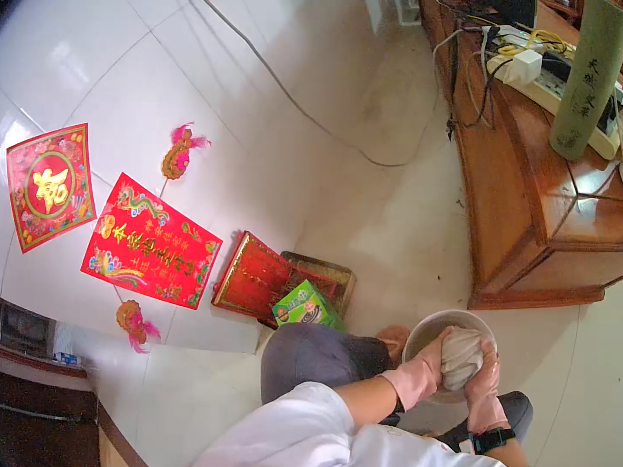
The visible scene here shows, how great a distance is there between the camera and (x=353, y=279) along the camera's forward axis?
0.77 metres

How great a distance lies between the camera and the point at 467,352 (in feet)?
1.20

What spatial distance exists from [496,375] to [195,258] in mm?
665

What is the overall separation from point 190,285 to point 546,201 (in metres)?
0.66

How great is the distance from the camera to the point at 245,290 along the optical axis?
697mm

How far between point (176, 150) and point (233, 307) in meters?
0.42

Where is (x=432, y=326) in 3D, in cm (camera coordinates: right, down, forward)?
(25.0, 19.5, 48.8)

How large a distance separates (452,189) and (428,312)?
0.44 metres

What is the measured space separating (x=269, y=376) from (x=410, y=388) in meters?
0.22

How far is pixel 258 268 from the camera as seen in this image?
0.73m

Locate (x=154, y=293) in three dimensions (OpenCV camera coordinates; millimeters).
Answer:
(-328, 118, 467)

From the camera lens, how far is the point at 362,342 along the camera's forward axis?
0.54 metres

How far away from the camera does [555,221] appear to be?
19.7 centimetres

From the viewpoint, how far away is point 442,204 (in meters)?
0.81

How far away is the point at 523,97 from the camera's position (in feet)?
0.91

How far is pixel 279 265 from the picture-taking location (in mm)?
802

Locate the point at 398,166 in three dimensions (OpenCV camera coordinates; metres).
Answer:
(0.294, -0.235, 0.856)
